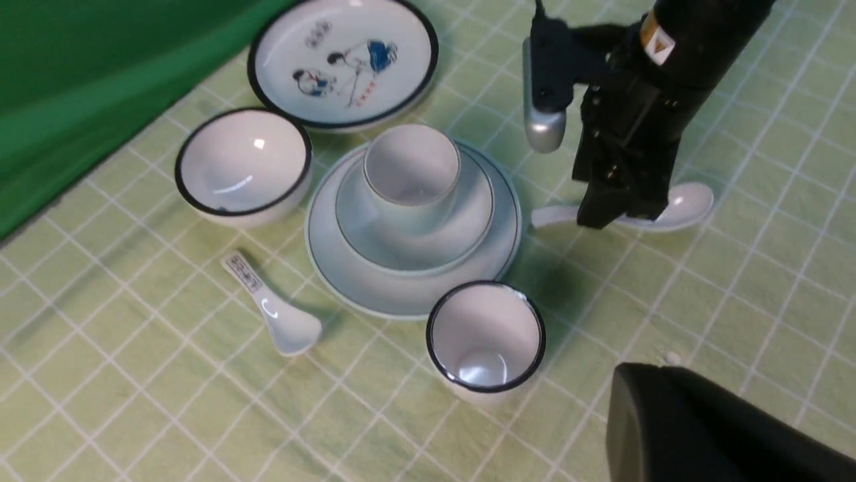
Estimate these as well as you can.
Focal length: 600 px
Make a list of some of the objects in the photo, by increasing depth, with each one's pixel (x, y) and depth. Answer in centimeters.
- white cup: [485, 339], 44.8 cm
- white cup: [411, 172], 46.5 cm
- white ceramic spoon: [293, 331], 47.2 cm
- white plate: [366, 289], 48.1 cm
- white plate: [469, 219], 49.6 cm
- white ceramic spoon: [689, 204], 49.7 cm
- white bowl: [251, 167], 53.5 cm
- white plate: [338, 65], 61.7 cm

